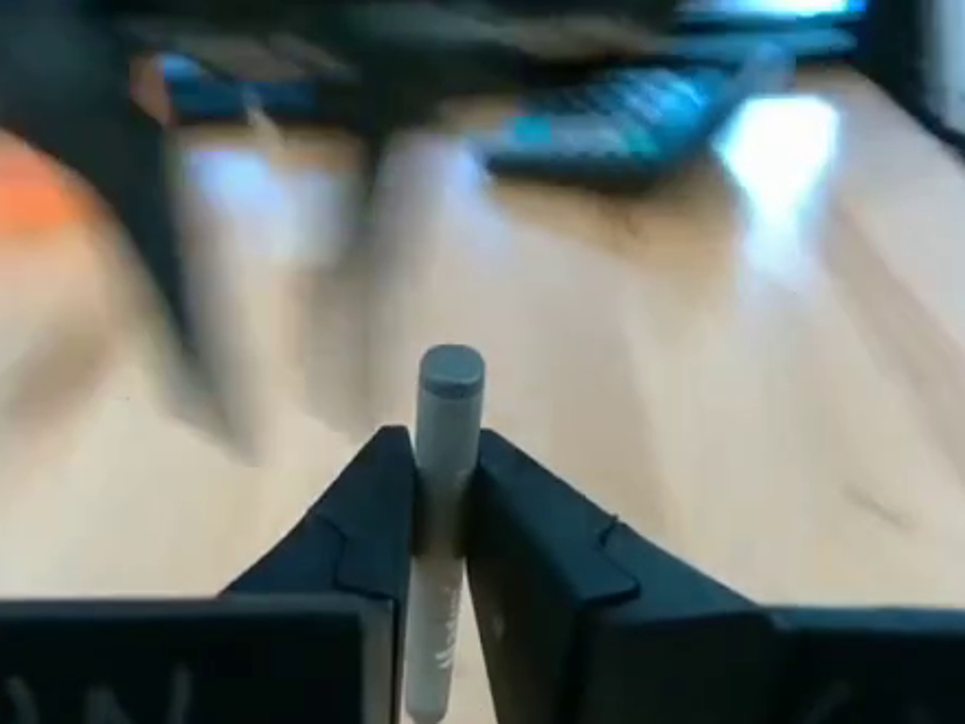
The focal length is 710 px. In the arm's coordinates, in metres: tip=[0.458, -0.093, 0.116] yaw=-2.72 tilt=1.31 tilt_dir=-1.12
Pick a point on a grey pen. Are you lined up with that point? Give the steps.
Grey pen: pixel (444, 444)
Going straight down, the gripper lands: below the picture
Gap right in the picture ≈ 0.000 m
Gap up in the picture ≈ -0.015 m (as if seen from straight overhead; perspective puts the point's pixel above the landing spot)
Picture right, in the arm's axes = (cos(yaw), sin(yaw)) = (cos(-2.72), sin(-2.72)) = (-0.912, -0.409)
Picture up, in the arm's axes = (-sin(yaw), cos(yaw)) = (0.409, -0.912)
Move = gap right * picture right + gap up * picture up = 0.000 * (-0.912, -0.409) + (-0.015) * (0.409, -0.912) = (-0.006, 0.014) m
Goal = tip + move = (0.458, -0.093) + (-0.006, 0.014) = (0.452, -0.079) m
Length of the move = sqrt((-0.006)^2 + 0.014^2) = 0.015 m
Lined up (within 0.02 m)? 0.015 < 0.02, so yes
